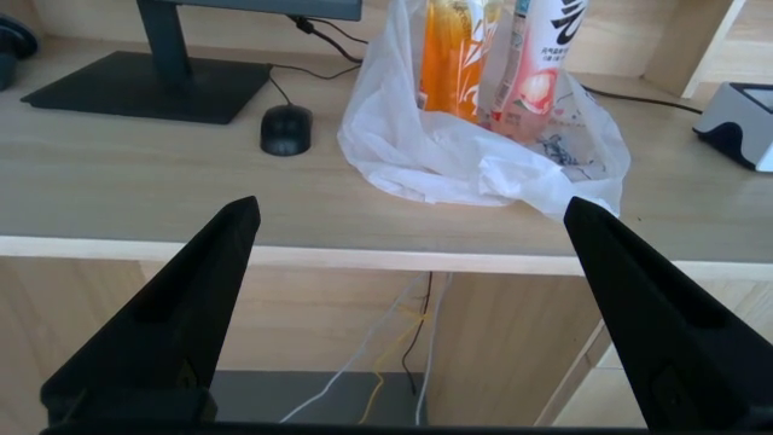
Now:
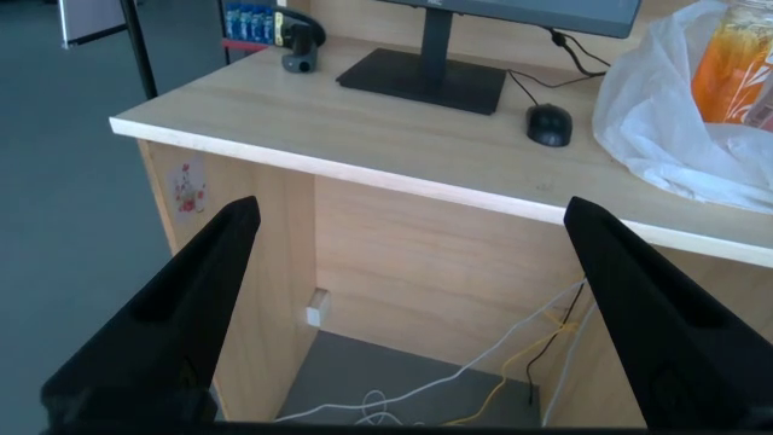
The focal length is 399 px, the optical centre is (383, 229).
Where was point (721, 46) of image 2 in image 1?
[435, 25]
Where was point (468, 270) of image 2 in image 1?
[317, 277]
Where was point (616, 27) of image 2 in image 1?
[342, 9]
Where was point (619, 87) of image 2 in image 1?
[363, 77]
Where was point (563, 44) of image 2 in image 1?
[312, 30]
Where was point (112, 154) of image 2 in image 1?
out of view
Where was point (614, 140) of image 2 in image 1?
[353, 140]
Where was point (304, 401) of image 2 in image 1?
out of view
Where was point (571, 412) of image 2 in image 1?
[442, 399]
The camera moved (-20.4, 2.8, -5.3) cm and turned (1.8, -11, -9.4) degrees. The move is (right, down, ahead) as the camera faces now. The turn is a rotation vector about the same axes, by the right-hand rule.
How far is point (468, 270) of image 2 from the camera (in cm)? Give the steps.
Match in image 1: (317, 277)
Lens distortion: small
Without the rotation = (317, 277) rotated by (-1.8, 11, 9.4) degrees = (386, 284)
Parallax in x = 386 − 468 = -82 px
Pixels from centre = 386 − 383 = 3 px
Depth = (focal length × move right − pixels from centre × move ahead) / parallax = (399 × (-20.4) − 3 × (-5.3)) / (-82) = (-8139.6 − (-15.9)) / (-82) = -8123.7 / (-82) = 99.1 cm
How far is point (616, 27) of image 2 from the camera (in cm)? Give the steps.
Match in image 1: (342, 9)
Lens distortion: small
Without the rotation = (342, 9) rotated by (-1.8, 11, 9.4) degrees = (454, 26)
Parallax in x = 454 − 616 = -162 px
Pixels from centre = 454 − 383 = 71 px
Depth = (focal length × move right − pixels from centre × move ahead) / parallax = (399 × (-20.4) − 71 × (-5.3)) / (-162) = (-8139.6 − (-376.3)) / (-162) = -7763.3 / (-162) = 47.9 cm
